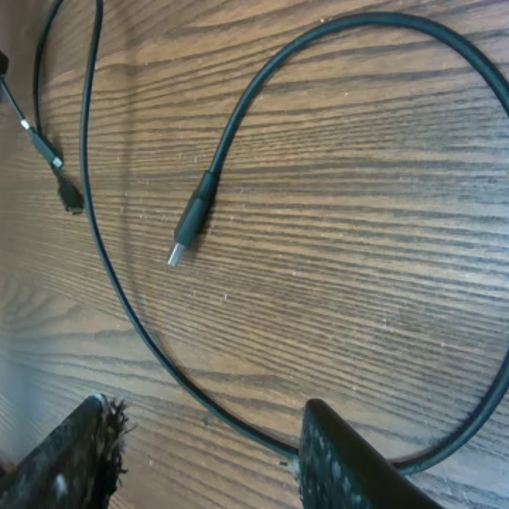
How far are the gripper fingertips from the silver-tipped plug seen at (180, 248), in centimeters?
Estimated at 13.7 centimeters.

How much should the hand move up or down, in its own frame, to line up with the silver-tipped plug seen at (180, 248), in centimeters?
Go 2.1 centimeters down.

